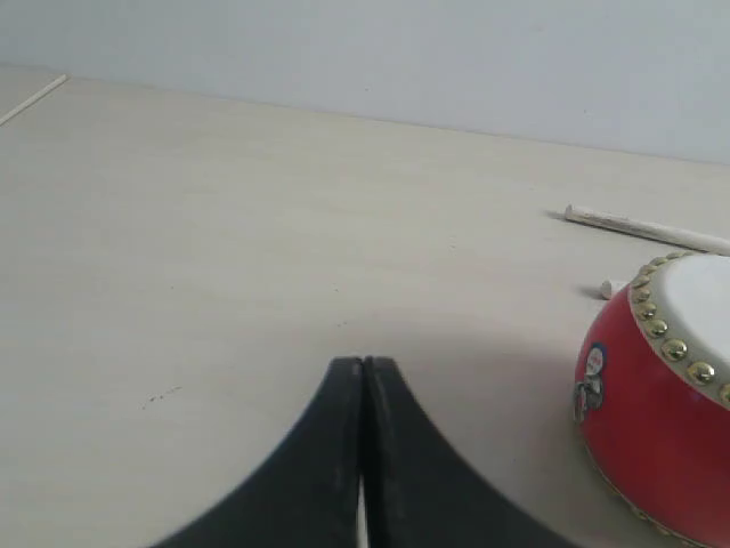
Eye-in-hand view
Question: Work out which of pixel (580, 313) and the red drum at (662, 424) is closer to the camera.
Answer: The red drum at (662, 424).

